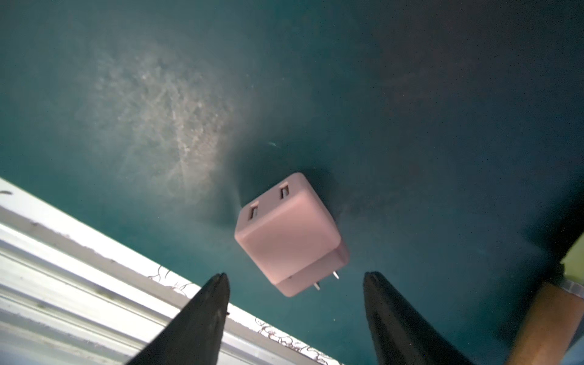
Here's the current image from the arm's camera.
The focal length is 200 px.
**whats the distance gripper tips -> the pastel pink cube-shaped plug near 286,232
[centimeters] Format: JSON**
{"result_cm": 2.8}

